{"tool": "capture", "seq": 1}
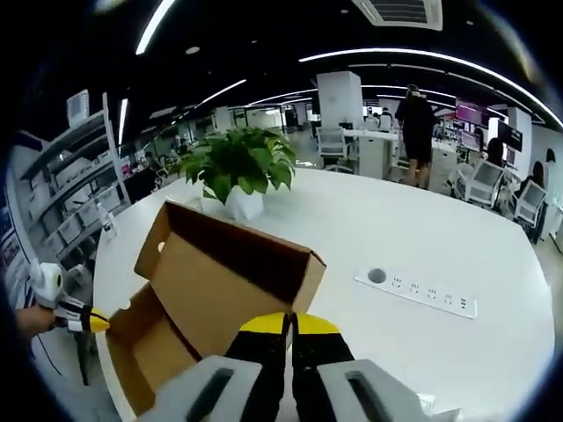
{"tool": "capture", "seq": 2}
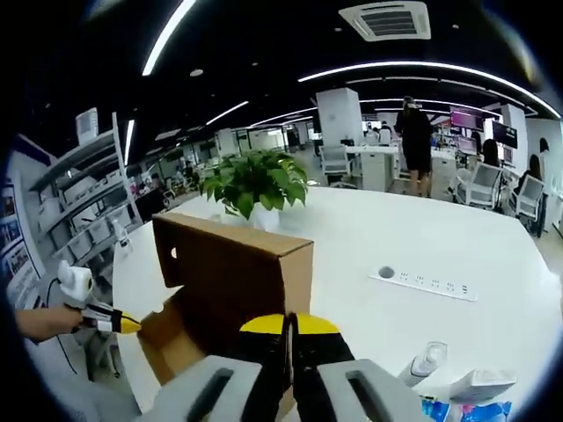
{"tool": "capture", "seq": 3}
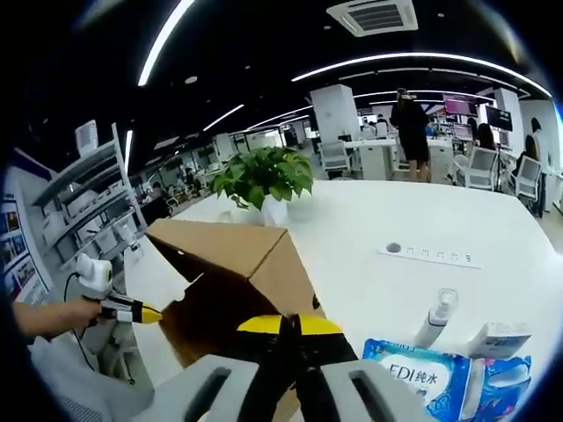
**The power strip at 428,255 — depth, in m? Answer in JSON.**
{"value_m": 0.35}

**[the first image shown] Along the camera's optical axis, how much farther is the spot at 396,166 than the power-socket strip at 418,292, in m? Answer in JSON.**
{"value_m": 2.29}

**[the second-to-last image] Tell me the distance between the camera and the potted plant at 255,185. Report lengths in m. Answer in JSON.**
{"value_m": 0.57}

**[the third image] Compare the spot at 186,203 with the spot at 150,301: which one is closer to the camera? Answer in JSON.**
{"value": "spot at 150,301"}

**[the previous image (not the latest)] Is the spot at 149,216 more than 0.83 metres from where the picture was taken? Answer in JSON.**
{"value": true}

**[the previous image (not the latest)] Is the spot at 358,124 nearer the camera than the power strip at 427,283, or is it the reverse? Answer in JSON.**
{"value": "power strip at 427,283"}

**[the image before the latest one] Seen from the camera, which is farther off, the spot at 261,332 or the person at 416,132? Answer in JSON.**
{"value": "person at 416,132"}

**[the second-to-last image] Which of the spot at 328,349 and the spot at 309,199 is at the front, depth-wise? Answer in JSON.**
{"value": "spot at 328,349"}

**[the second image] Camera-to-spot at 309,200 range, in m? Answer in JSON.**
{"value_m": 0.93}

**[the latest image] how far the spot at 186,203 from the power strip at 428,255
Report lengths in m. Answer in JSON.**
{"value_m": 5.48}

